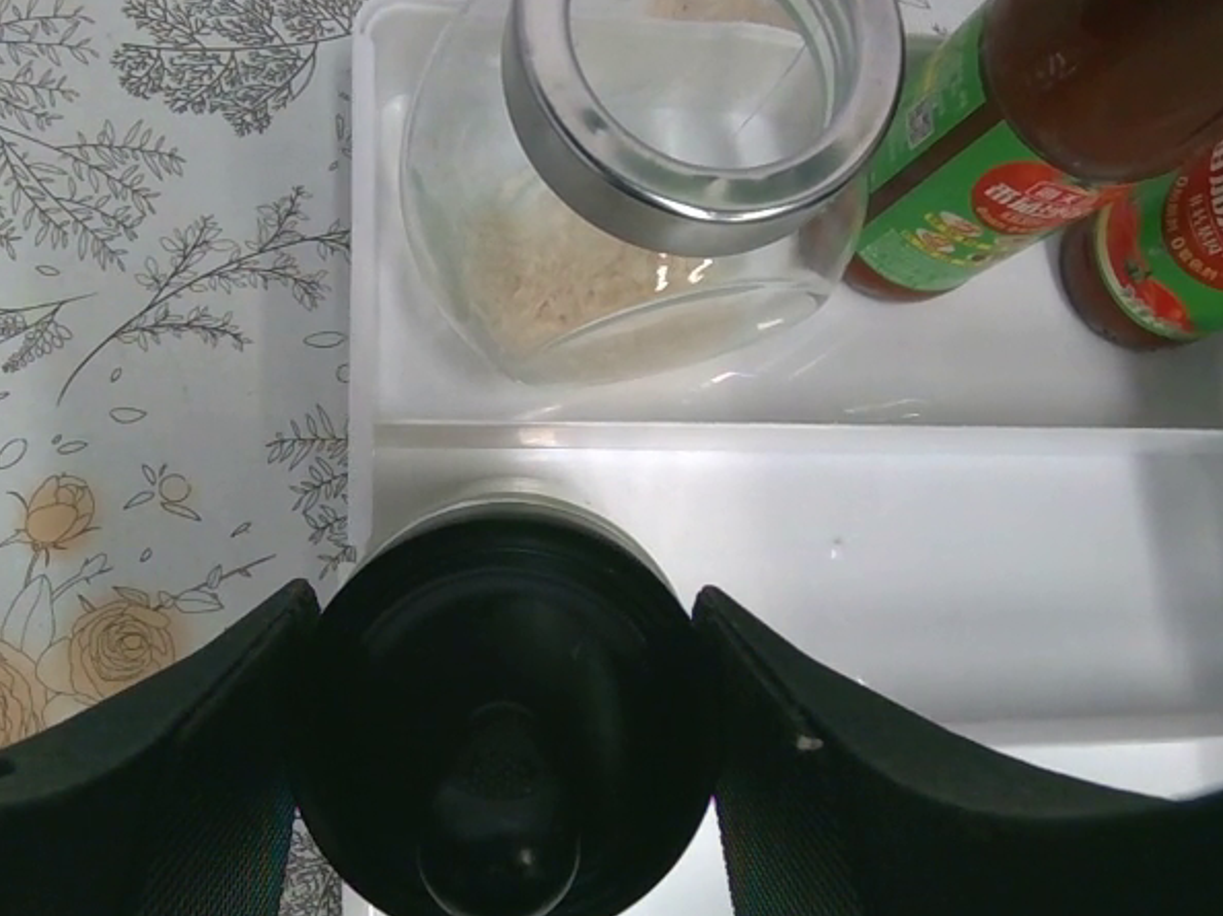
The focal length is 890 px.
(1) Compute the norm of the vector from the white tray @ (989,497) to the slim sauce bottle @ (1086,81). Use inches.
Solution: 5.1 inches
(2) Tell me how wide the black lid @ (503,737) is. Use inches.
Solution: 2.2 inches
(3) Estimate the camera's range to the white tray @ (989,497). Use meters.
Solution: 0.260 meters
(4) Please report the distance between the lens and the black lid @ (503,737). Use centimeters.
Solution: 11.1 centimeters
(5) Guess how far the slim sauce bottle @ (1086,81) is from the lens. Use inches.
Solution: 6.4 inches
